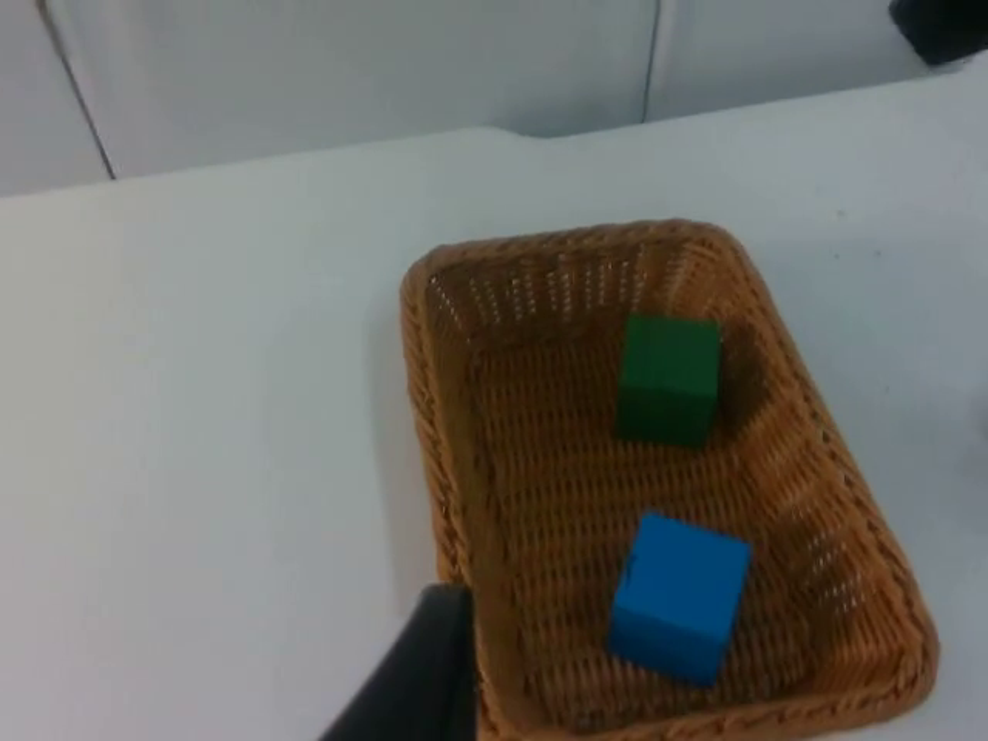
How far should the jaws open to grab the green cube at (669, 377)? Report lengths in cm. My estimate is 4.9 centimetres.
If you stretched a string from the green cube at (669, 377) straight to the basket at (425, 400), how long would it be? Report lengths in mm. approx 123 millimetres
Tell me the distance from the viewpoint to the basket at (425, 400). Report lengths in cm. That's 46.2 centimetres.
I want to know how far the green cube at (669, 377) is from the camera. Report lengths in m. The camera is 0.475 metres from the green cube at (669, 377).
